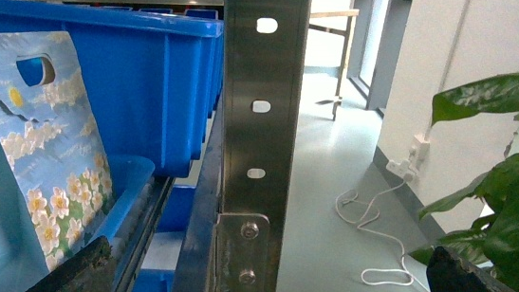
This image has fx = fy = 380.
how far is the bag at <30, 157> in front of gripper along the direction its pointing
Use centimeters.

approx. 11.7 cm

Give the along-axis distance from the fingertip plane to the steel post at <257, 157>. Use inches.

approx. 6.2 in

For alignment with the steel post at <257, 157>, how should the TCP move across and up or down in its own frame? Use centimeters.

0.3 cm right, 6.1 cm down

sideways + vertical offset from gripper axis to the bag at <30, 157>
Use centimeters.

13.3 cm left, 3.9 cm down

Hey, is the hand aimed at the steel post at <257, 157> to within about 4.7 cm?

no

